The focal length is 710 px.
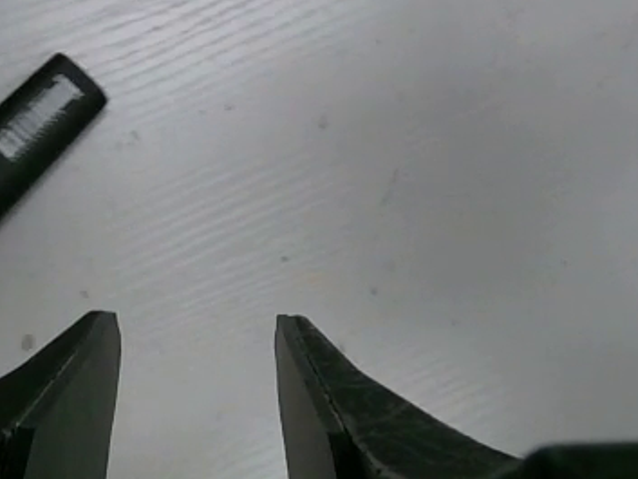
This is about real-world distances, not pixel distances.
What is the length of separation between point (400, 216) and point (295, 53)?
71mm

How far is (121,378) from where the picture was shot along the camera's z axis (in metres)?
0.23

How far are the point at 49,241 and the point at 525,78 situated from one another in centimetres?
19.1

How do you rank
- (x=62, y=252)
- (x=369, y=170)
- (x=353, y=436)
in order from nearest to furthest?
(x=353, y=436) → (x=62, y=252) → (x=369, y=170)

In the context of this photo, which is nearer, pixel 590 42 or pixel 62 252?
pixel 62 252

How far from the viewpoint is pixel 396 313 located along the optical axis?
0.27 meters

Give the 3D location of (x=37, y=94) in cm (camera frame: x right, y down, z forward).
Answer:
(-9.1, -4.7, 21.9)

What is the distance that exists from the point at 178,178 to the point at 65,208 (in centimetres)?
4.0

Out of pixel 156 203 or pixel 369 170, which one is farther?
pixel 369 170

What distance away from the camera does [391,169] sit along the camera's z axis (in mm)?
269

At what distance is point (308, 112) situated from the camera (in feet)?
0.85

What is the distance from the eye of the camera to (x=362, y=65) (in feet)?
0.88

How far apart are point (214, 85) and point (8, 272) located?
9.6 centimetres

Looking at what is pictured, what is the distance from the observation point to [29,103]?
217mm

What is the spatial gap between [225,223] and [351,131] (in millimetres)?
59

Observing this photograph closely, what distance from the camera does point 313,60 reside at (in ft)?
0.86

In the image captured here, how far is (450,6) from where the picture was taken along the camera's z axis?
0.28 m

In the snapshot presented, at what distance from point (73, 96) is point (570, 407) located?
0.718 ft

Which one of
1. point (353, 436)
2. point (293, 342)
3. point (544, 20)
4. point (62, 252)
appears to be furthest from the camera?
point (544, 20)

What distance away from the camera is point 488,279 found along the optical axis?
0.28 m

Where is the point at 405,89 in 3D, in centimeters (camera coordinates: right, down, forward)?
(3.2, -5.6, 27.3)

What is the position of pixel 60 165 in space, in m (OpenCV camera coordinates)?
(-0.088, -0.025, 0.232)
